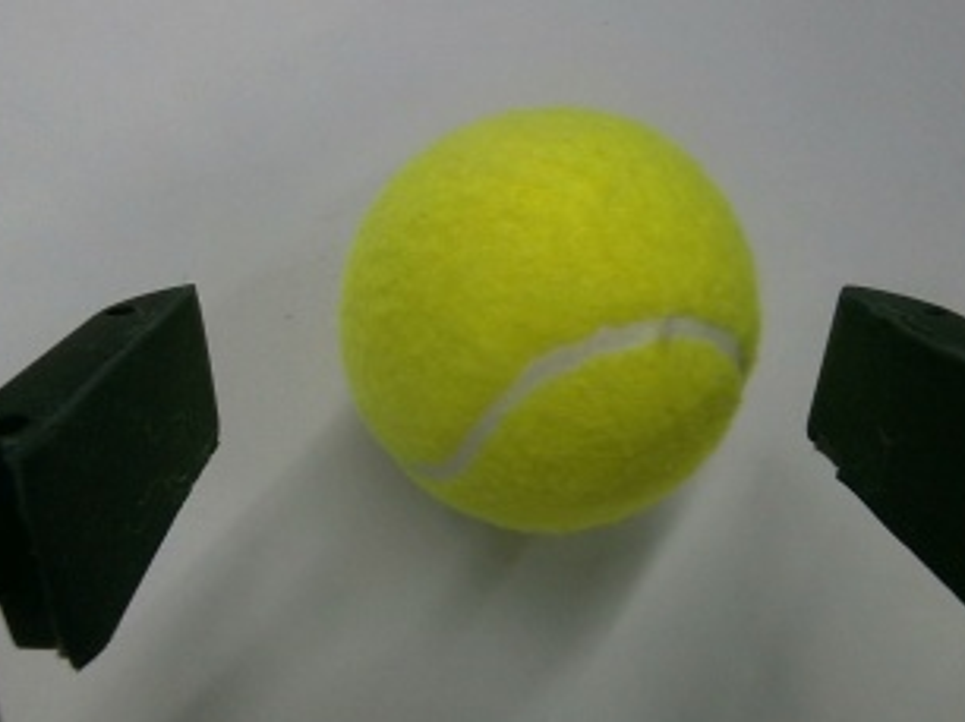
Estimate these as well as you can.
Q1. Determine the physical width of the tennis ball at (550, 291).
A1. 59 millimeters

